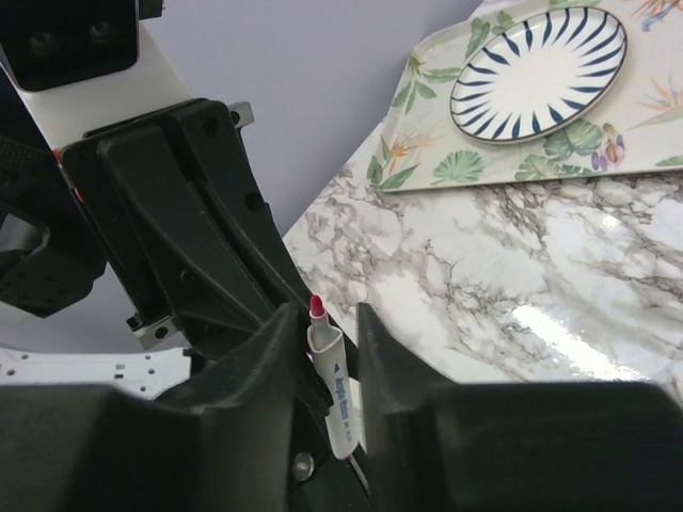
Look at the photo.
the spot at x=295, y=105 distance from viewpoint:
64.6 cm
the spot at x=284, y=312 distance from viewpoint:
13.3 cm
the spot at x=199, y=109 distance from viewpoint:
15.6 cm
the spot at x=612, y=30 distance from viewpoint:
46.8 cm
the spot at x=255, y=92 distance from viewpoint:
60.9 cm
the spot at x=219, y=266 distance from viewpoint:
15.3 cm
